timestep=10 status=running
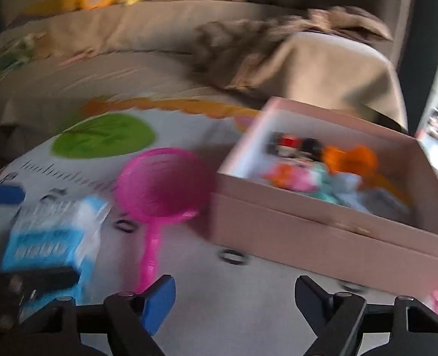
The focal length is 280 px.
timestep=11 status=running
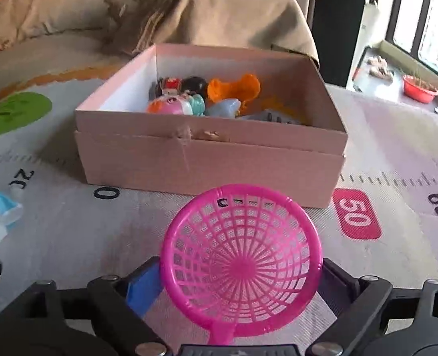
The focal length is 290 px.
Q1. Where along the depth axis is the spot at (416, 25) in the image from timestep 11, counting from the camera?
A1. The image puts the spot at (416, 25) in the image from timestep 11 at a depth of 244.9 centimeters.

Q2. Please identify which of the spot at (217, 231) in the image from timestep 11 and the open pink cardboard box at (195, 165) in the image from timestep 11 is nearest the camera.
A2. Looking at the spot at (217, 231) in the image from timestep 11 and the open pink cardboard box at (195, 165) in the image from timestep 11, the camera sits closer to the spot at (217, 231) in the image from timestep 11.

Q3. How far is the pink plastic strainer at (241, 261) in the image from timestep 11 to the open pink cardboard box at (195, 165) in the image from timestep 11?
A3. The pink plastic strainer at (241, 261) in the image from timestep 11 and the open pink cardboard box at (195, 165) in the image from timestep 11 are 9.8 centimeters apart.

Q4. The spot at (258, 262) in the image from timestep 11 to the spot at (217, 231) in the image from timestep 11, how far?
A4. The spot at (258, 262) in the image from timestep 11 and the spot at (217, 231) in the image from timestep 11 are 2.3 centimeters apart.

